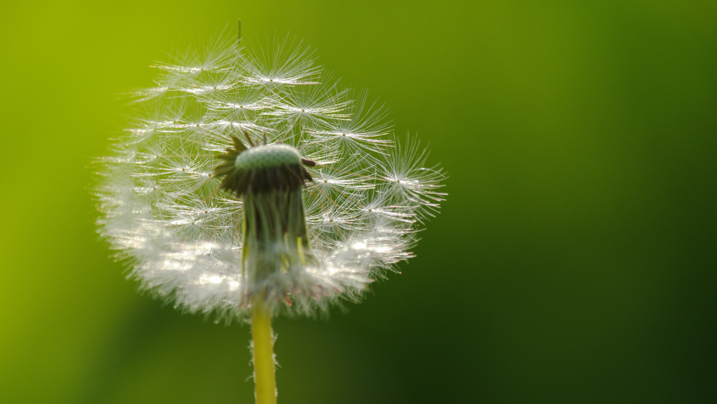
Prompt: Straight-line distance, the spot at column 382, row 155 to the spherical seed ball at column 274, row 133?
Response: 1.4 centimetres.

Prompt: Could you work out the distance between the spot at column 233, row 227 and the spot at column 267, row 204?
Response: 1.7 centimetres.

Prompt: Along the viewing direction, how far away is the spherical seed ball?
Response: 13.6 centimetres.

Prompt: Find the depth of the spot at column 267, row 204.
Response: 11.7 centimetres.

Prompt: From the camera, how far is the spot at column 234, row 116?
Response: 13.7 centimetres.

